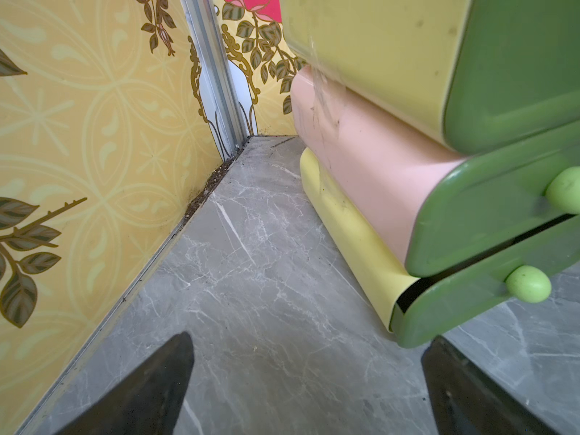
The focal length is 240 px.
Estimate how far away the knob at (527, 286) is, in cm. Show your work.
Physical span ≈ 2.3 cm
Opposite edges: (519, 298), (539, 269)
Apparent span = √((539 − 519)² + (298 − 269)²) = 35 px
Distance from the camera = focal length × physical span / apparent span = 240 × 2.3 / 35 = 15.8 cm
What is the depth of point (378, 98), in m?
0.115
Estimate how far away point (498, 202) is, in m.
0.121
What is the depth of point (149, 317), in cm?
23.3
